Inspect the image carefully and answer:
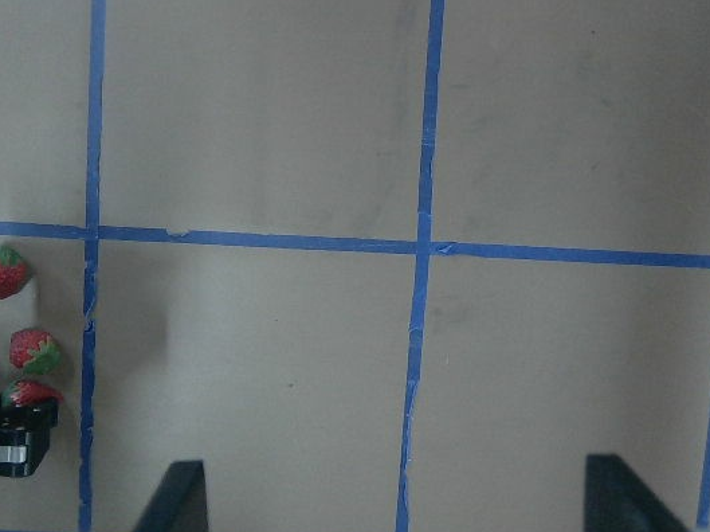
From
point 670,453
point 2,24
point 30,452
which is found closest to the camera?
point 30,452

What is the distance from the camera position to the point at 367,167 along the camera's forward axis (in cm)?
44.2

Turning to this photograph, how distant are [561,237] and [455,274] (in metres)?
0.08

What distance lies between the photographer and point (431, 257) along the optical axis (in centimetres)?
45.1

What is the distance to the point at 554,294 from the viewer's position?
458 mm

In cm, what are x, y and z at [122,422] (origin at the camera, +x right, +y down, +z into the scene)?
(-17.0, 11.4, 45.6)

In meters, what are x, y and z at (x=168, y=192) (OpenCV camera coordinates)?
(-0.132, -0.052, 0.438)

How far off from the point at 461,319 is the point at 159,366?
22.2 centimetres

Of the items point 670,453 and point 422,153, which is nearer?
point 422,153

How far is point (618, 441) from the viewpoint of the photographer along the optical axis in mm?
473

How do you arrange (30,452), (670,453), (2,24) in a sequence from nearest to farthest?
(30,452), (2,24), (670,453)

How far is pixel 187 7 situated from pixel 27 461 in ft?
1.01

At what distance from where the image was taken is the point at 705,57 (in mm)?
443

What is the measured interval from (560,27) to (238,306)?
302mm

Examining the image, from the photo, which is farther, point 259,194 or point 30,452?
point 259,194

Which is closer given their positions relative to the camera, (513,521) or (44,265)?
(44,265)

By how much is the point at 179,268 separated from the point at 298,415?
0.14m

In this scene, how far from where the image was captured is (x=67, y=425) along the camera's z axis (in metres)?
0.46

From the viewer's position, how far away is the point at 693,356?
1.535 ft

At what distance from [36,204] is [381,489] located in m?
0.32

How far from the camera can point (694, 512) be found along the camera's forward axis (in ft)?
1.58

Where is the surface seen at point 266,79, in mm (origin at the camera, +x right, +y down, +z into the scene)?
(-62, -130, 433)

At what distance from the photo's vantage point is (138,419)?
0.46 m
